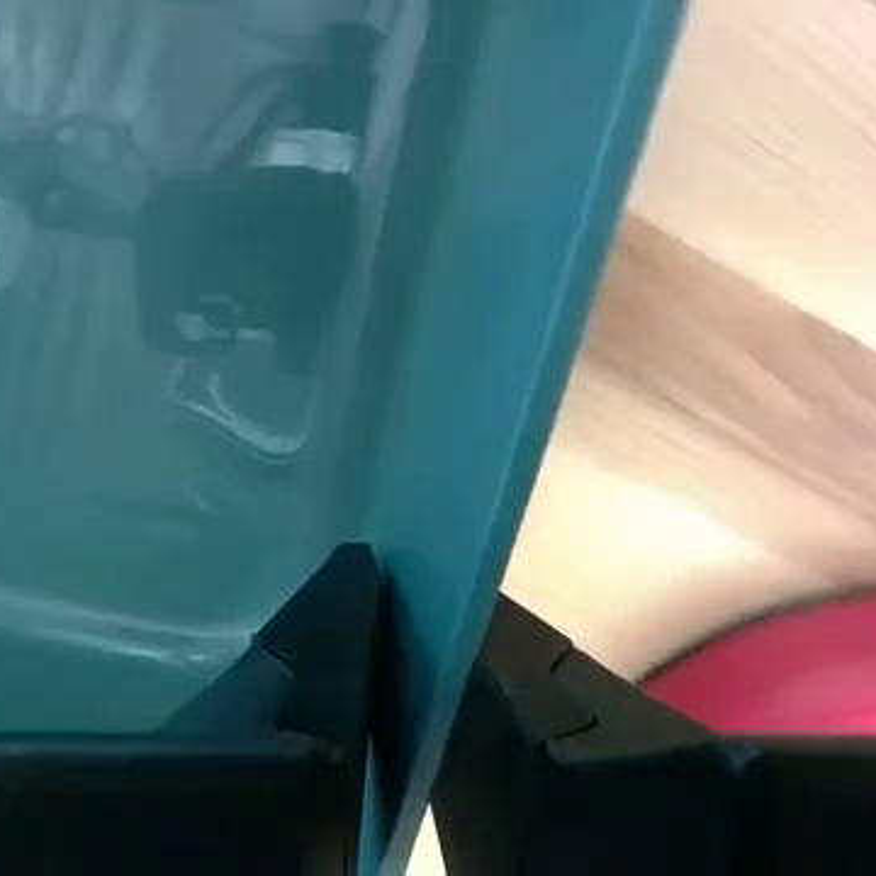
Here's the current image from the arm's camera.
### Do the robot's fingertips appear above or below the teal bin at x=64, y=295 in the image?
below

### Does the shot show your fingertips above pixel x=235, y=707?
yes

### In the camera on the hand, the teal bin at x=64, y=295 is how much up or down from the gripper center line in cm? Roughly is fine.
up: 3 centimetres

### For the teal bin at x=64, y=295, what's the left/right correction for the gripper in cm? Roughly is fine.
left: 6 centimetres

